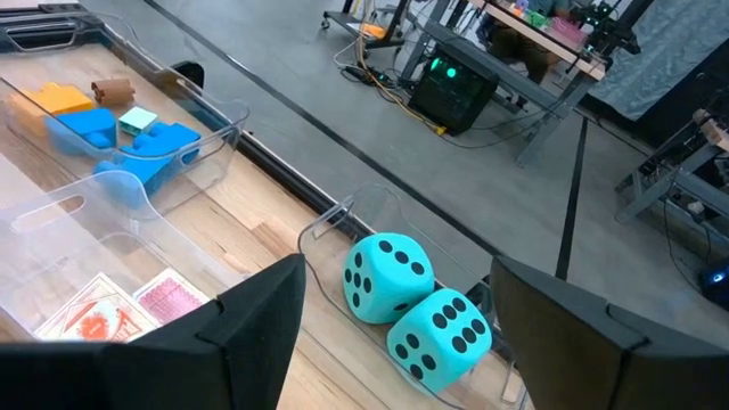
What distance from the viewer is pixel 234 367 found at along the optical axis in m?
0.063

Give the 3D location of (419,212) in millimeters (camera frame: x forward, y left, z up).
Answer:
(2084, -312, -35)

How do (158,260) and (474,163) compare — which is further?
(474,163)

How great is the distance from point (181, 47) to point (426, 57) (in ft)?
6.013

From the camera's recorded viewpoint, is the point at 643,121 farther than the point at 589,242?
Yes

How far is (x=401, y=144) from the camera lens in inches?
99.33

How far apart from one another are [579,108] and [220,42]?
458.8 cm

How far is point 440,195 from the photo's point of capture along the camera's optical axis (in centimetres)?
227.9

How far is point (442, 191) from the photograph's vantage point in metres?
2.310

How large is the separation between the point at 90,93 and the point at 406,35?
3563 millimetres

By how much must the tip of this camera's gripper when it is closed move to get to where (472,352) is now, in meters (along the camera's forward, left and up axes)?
(0.257, -0.097, -0.127)

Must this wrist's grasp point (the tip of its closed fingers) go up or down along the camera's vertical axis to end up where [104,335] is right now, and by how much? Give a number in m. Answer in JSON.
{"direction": "down", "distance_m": 0.086}

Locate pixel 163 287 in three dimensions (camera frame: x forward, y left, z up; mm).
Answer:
(343, 186, -76)

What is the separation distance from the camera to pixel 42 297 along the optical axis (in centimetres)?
32.9

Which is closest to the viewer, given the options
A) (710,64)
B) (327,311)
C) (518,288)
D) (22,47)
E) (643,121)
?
(518,288)

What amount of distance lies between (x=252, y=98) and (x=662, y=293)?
2.964 metres

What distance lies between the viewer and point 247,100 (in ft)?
7.208

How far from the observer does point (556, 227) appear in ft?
8.343

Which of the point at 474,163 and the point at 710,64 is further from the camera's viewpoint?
the point at 710,64

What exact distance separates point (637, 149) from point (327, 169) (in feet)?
14.775

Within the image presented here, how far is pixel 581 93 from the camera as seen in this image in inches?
102.51

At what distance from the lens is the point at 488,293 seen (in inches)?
19.29

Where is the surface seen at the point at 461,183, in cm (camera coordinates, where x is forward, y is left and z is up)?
(246.6, -65.0, 14.7)

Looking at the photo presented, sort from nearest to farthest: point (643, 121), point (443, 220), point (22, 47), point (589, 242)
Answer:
point (22, 47)
point (443, 220)
point (589, 242)
point (643, 121)

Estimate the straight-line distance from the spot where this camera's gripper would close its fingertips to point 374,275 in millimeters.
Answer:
294

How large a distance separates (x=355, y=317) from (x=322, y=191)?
193mm

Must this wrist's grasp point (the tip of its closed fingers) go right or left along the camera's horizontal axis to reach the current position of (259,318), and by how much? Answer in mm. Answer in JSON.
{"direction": "left", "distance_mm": 31}
